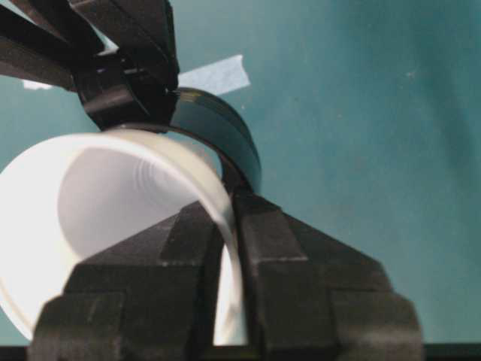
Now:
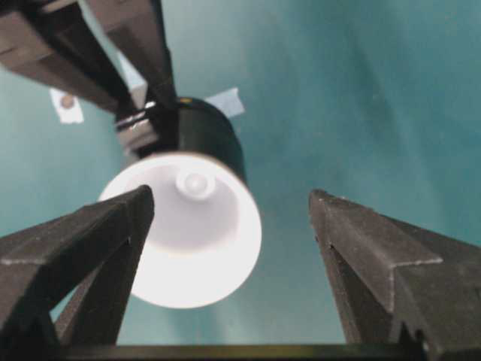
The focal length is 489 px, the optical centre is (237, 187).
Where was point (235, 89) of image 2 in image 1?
[239, 56]
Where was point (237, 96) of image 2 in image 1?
[241, 64]
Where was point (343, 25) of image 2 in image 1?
out of view
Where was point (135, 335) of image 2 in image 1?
hidden
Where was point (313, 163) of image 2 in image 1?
[331, 152]
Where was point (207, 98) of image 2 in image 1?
[205, 68]
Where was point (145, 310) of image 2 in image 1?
hidden
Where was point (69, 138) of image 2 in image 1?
[36, 109]
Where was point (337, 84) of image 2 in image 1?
[366, 57]
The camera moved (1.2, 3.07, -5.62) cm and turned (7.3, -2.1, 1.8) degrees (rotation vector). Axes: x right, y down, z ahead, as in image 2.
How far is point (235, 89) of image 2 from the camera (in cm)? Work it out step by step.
Same point in image 1: (239, 56)
Lens distortion: small
With the camera's turn undone = (239, 56) rotated by (-7.3, 2.1, -1.8) degrees = (254, 121)
Shift in y = 121 - 89 = 32 px
Pixels from centre = 121 - 187 = -66 px
Depth = (focal length * move down - pixels from centre * move ahead) / shift = (489 * 3.07 - (-66) * (-5.62)) / 32 = (1501.23 - 370.92) / 32 = 1130.31 / 32 = 35.3 cm
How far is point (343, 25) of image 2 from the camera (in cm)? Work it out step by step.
Same point in image 1: out of view, so can't triangulate
Depth by eye: about 33.6 cm
